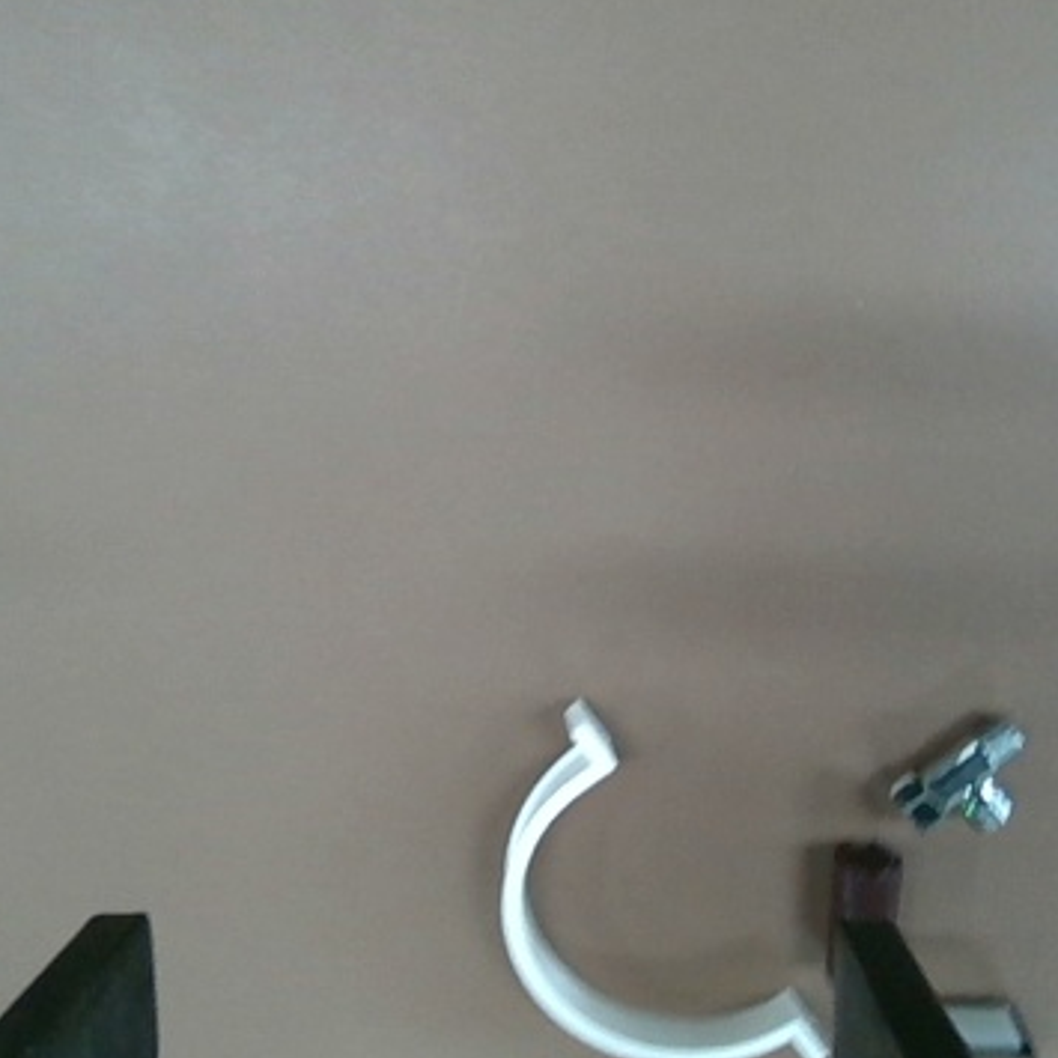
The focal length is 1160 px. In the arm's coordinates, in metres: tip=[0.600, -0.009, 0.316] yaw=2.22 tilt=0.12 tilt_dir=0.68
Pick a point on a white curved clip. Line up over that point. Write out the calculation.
White curved clip: pixel (546, 973)
Going straight down, the gripper lands at: (538, 535)
Error right in the picture ≈ -0.001 m
Error up in the picture ≈ -0.199 m
Picture right, in the arm's axes = (cos(yaw), sin(yaw)) = (cos(2.22), sin(2.22)) = (-0.605, 0.797)
Picture up, in the arm's axes = (-sin(yaw), cos(yaw)) = (-0.797, -0.605)
Move = error right × picture right + error up × picture up = -0.001 × (-0.605, 0.797) + (-0.199) × (-0.797, -0.605) = (0.159, 0.120) m
Target = tip + move = (0.600, -0.009) + (0.159, 0.120) = (0.759, 0.111) m
Distance to move = √(0.159² + 0.120²) = 0.199 m
Already lined up (within 0.02 m)? 0.199 ≥ 0.02, so no
